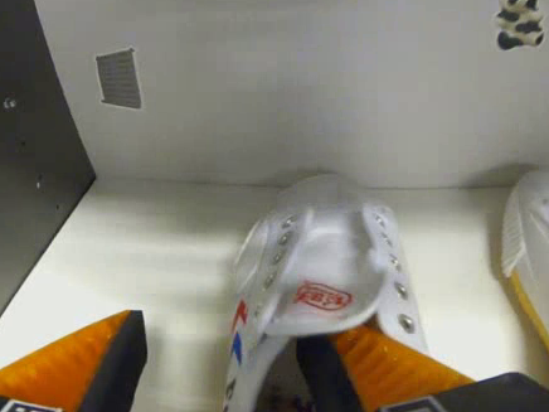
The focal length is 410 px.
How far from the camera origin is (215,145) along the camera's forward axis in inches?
10.57

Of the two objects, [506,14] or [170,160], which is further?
[170,160]

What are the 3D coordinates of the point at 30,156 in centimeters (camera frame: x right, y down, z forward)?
(-15.3, -2.9, 21.9)

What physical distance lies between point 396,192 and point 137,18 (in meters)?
0.22

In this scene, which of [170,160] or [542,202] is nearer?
[542,202]

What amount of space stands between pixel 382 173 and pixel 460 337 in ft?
0.45

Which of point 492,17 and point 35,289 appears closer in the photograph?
point 492,17

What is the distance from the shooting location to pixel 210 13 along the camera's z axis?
0.20m

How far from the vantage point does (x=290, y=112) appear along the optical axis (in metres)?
0.24

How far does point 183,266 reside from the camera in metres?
0.25

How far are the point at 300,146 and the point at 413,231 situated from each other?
10.0cm

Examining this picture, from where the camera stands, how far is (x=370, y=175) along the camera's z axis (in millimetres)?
277

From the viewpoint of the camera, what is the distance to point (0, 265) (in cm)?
19.7

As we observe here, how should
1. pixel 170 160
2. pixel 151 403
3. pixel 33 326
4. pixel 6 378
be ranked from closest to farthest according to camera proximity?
pixel 6 378 < pixel 151 403 < pixel 33 326 < pixel 170 160

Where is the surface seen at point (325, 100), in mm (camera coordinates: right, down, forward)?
(32, -71, 234)

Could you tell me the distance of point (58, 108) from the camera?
24.0 cm

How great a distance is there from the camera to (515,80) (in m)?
0.21

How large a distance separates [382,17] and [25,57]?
0.21 meters

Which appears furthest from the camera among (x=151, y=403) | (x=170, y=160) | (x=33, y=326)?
(x=170, y=160)

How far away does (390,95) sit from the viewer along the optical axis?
22.6 cm

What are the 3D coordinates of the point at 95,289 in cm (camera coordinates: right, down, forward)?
(-10.7, 6.3, 22.8)

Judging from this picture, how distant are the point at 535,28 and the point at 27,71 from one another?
1.027 ft

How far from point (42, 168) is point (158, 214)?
0.294ft
